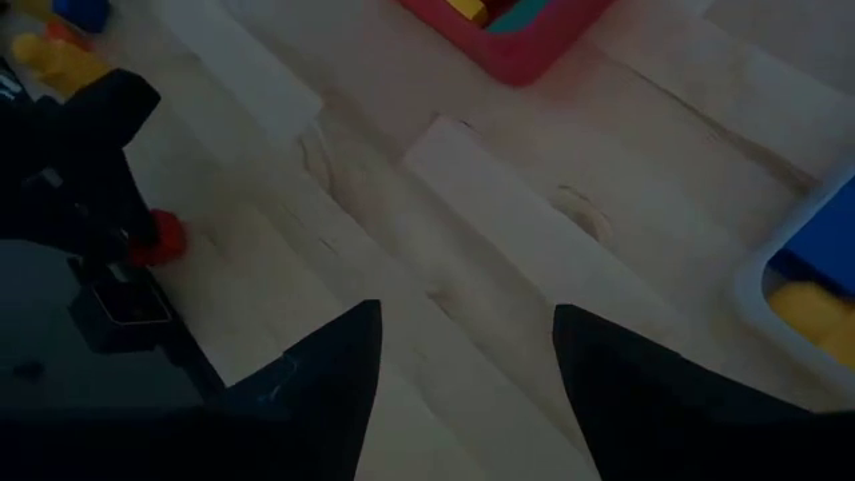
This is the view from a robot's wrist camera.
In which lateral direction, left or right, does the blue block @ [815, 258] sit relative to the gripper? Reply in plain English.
To reach the blue block @ [815, 258], the hand has to go right.
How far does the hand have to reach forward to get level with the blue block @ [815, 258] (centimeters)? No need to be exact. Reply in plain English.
Moving straight along its axis, the tool tip reaches the level of the blue block @ [815, 258] after 8 centimeters.
